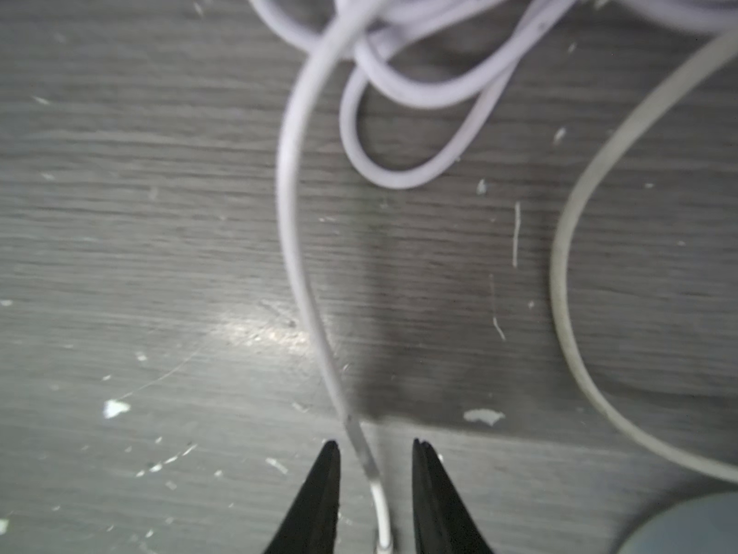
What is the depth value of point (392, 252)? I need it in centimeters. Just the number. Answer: 8.8
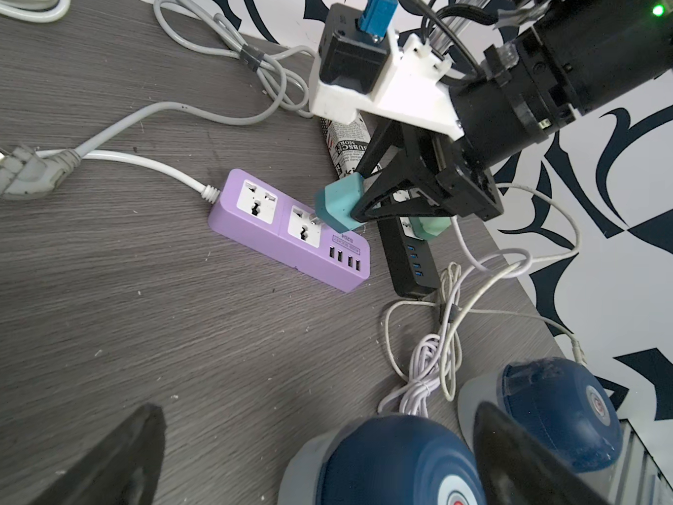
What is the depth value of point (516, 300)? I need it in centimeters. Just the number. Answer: 57.9
